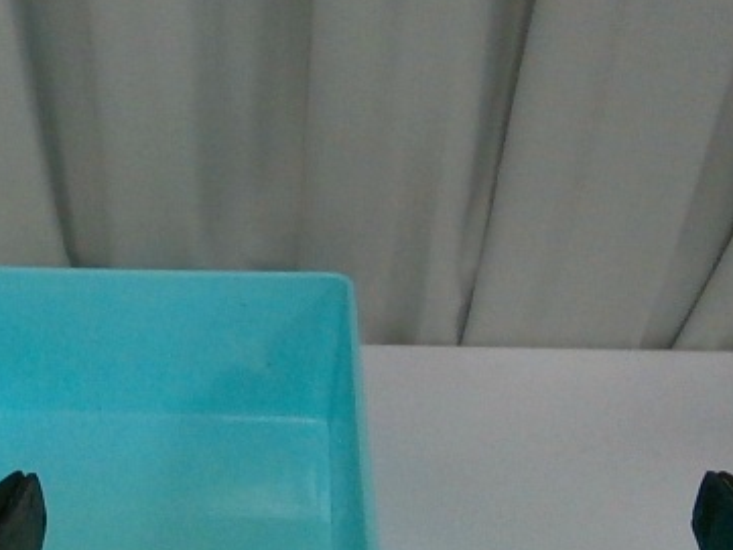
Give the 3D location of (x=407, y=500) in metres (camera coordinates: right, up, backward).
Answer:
(0.022, -0.126, -0.451)

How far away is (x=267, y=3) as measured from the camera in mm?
461

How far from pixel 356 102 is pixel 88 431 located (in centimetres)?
25.4

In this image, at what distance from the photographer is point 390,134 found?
49.8 centimetres

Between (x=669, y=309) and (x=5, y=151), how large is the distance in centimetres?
45.6

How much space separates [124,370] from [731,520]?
42.2 cm

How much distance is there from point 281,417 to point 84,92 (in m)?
0.229

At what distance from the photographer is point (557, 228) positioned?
53.8 cm

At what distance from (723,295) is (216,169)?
356mm

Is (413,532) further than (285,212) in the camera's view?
No

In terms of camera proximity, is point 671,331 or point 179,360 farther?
point 671,331

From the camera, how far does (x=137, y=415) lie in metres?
0.489

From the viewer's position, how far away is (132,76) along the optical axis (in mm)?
458

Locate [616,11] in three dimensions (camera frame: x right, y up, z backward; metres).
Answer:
(0.136, 0.144, -0.464)

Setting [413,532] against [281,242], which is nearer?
[413,532]

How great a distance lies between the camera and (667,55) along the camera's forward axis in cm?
48.1

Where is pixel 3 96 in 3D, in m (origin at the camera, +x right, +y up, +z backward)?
(-0.209, 0.103, -0.452)

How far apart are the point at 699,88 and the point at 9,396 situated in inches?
17.75

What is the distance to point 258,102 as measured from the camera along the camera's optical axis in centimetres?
49.3

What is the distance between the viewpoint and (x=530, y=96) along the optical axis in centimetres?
48.8

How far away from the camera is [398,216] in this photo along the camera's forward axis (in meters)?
0.530
